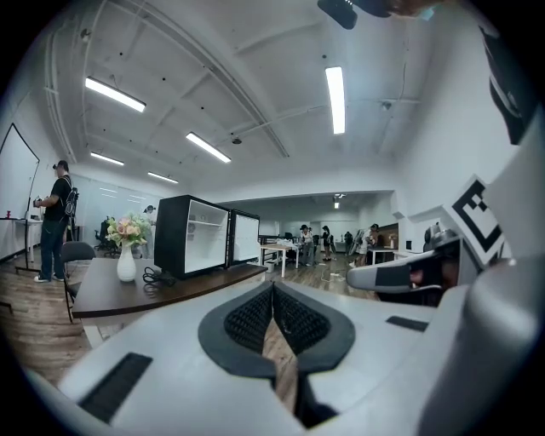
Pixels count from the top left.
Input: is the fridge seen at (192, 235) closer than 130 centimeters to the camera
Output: yes
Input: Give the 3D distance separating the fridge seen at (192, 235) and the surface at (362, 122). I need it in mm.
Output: About 3499 millimeters apart.
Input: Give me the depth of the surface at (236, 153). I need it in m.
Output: I'd say 3.748 meters.
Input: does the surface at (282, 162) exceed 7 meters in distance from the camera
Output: no
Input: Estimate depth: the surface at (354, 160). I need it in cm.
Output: 282.5 centimeters or so.
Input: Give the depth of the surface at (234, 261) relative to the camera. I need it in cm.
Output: 99.3 centimeters, roughly.
